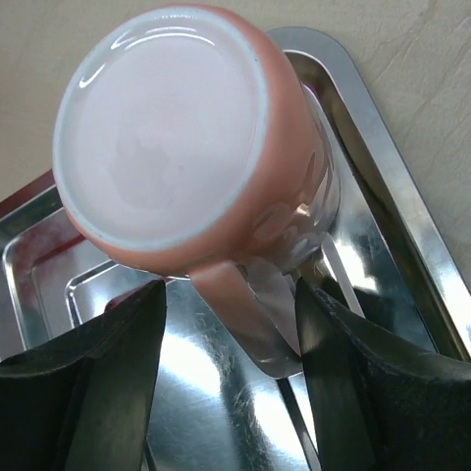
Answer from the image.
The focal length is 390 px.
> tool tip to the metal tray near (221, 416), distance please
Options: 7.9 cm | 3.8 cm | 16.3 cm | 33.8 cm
7.9 cm
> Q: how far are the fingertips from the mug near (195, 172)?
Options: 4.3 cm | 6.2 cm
6.2 cm
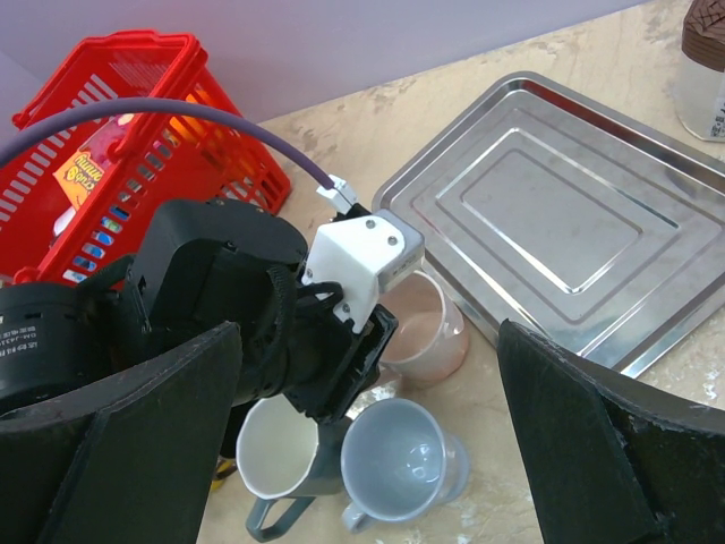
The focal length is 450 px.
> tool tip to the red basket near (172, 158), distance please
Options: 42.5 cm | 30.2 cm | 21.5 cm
42.5 cm
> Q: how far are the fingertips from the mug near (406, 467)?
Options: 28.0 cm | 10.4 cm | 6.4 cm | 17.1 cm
28.0 cm
